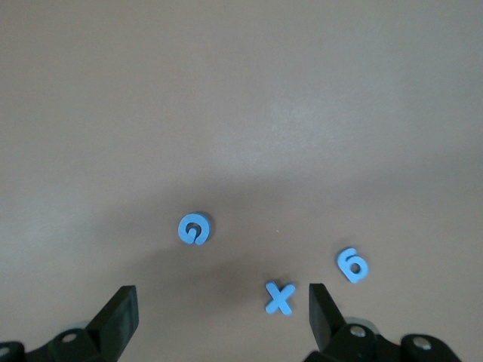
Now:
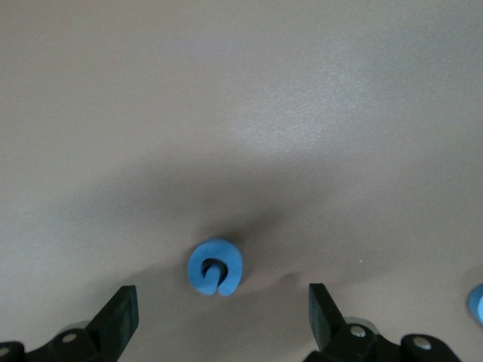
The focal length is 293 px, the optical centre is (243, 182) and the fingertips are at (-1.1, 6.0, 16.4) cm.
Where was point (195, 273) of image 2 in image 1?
[183, 230]
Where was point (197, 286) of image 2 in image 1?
[183, 237]
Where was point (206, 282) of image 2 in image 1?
[188, 236]
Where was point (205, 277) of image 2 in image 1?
[188, 233]
